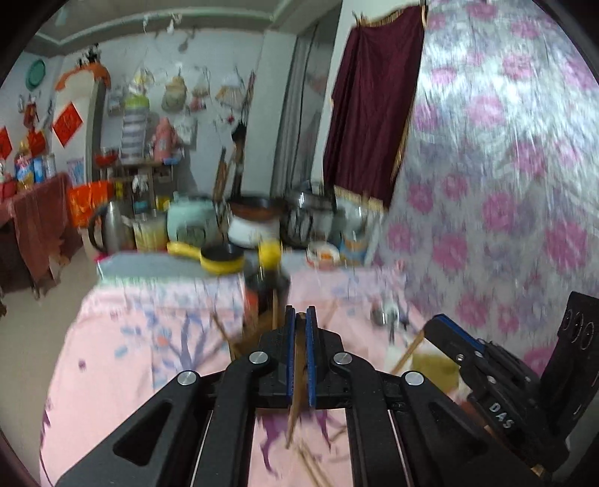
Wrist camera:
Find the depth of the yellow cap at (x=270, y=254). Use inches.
The camera is 13.2 inches from the yellow cap at (x=270, y=254).
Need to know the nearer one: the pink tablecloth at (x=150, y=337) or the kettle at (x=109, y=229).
The closer one is the pink tablecloth.
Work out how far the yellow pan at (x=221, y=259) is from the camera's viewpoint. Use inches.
28.4 inches or so.
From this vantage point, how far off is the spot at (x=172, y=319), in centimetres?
I'd say 48.9 centimetres.
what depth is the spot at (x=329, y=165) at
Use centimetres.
Its depth is about 106.7 centimetres.
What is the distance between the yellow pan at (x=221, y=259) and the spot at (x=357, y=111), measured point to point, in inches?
Best guess: 34.7 inches.
